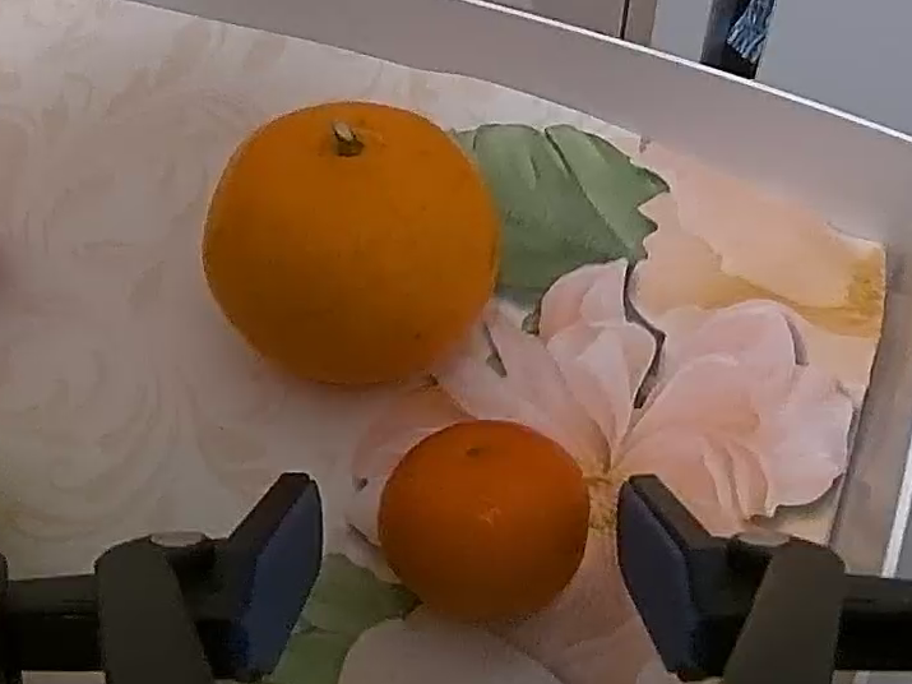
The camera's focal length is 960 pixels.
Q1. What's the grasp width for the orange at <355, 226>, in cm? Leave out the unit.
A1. 5.9

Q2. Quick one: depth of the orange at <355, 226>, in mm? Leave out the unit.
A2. 173

